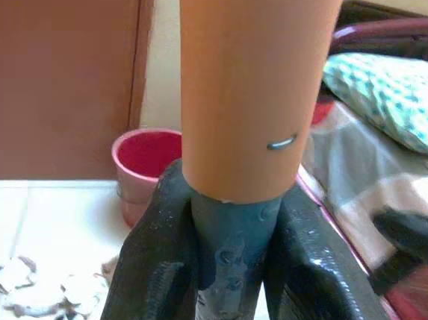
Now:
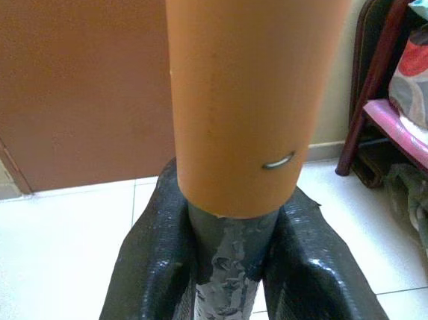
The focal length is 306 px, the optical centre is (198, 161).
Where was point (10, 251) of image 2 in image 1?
out of view
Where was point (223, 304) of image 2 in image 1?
on the gripper
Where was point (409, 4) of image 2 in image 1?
hidden
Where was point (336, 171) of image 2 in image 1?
hidden
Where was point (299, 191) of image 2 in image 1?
on the gripper
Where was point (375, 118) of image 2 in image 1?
hidden
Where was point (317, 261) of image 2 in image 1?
on the gripper
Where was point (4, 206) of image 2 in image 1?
out of view
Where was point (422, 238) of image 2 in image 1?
hidden
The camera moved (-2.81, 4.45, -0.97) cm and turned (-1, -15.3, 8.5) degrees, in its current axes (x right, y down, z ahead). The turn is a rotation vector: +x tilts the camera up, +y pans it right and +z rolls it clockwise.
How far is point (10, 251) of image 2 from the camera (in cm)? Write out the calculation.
In image 1: out of view, so can't triangulate
Depth ≈ 99.5 cm
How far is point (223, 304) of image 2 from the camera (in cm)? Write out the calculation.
In image 1: it moves with the camera, so can't triangulate
Depth ≈ 8.2 cm
